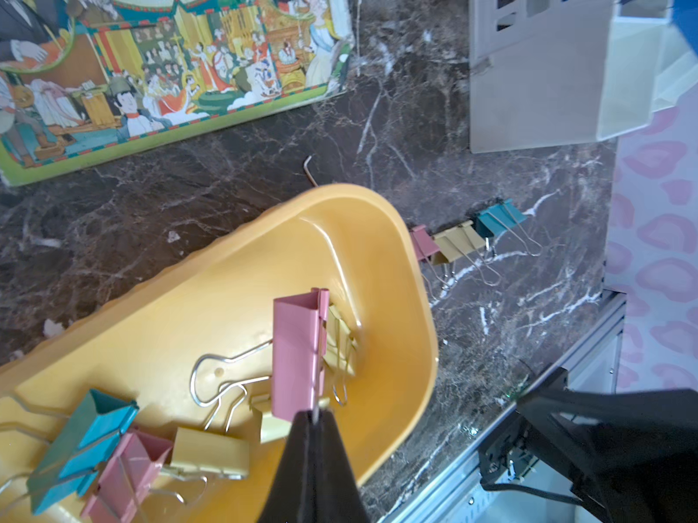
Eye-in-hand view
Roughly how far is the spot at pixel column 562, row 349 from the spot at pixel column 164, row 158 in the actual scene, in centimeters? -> 56.7
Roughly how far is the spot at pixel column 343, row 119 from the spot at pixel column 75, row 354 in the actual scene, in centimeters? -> 20.2
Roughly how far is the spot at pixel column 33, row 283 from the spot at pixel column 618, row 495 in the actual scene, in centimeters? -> 31.0
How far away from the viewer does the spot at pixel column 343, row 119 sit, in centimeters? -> 19.9
